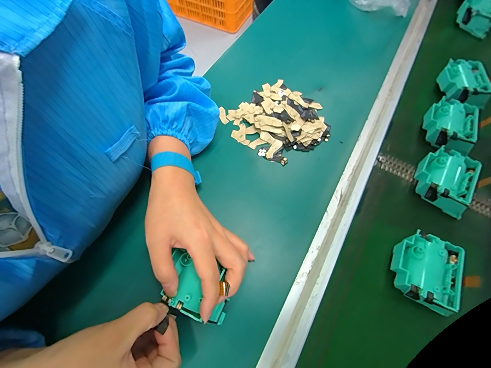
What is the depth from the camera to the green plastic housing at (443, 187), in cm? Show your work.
Edges: (416, 167), (474, 193)
Physical span parallel to the image plane ≈ 9.0 cm
Span in the image = sqrt((474 - 416)^2 + (193 - 167)^2) = 64 px
Focal length ≈ 240 px
Depth = focal length * physical span / span in the image = 240 * 9.0 / 64 = 33.8 cm
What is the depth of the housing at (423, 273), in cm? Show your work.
Edges: (431, 234), (431, 310)
Physical span parallel to the image plane ≈ 9.1 cm
Span in the image = 310 - 234 = 76 px
Depth = focal length * physical span / span in the image = 240 * 9.1 / 76 = 28.7 cm
